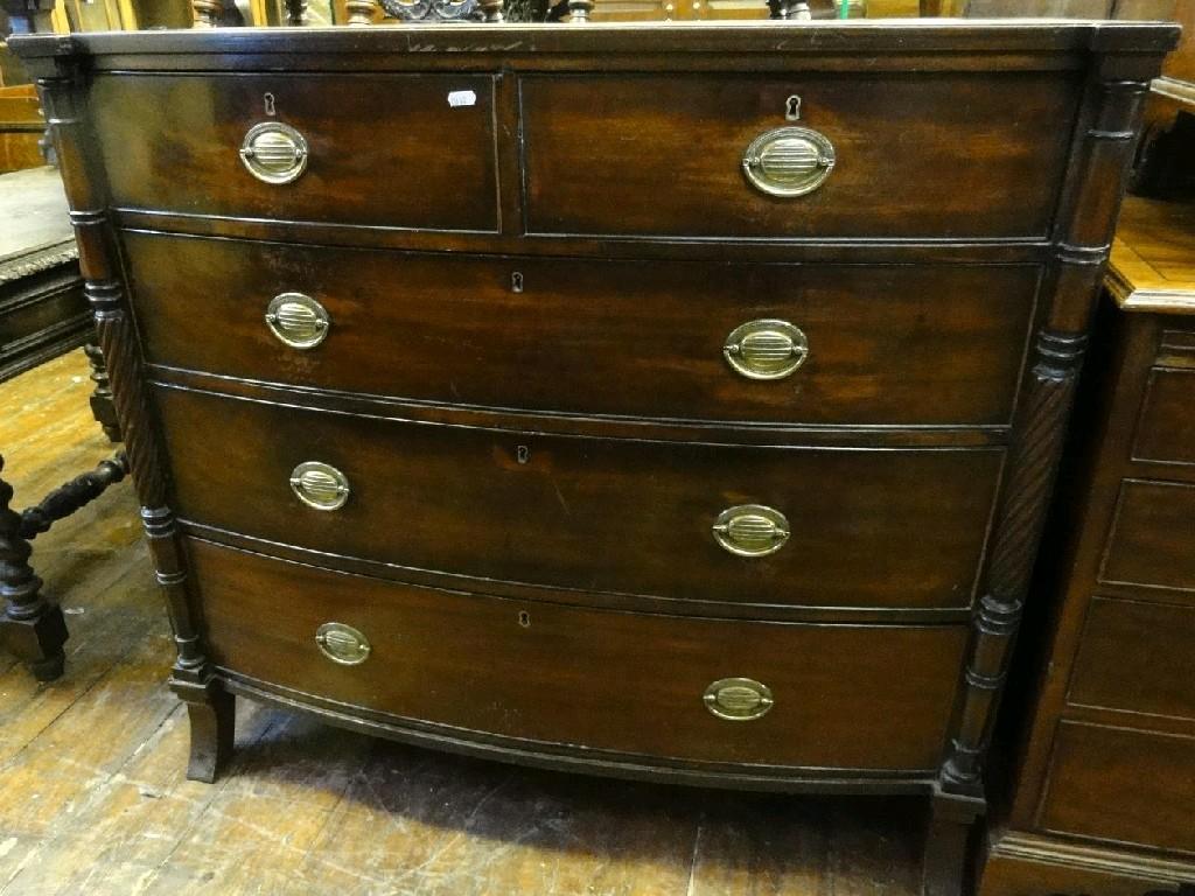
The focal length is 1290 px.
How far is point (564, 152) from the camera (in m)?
1.27
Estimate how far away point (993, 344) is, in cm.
129.5
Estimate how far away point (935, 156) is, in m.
1.23
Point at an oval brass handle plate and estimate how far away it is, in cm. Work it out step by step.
Pixel: (789, 161)
Edge pixels: (743, 167), (834, 155)
Apparent size = √((834 - 743)² + (167 - 155)²) = 92 px
True size ≈ 8.8 cm
Depth = focal length · true size / apparent size = 1290 · 8.8 / 92 = 123.4 cm
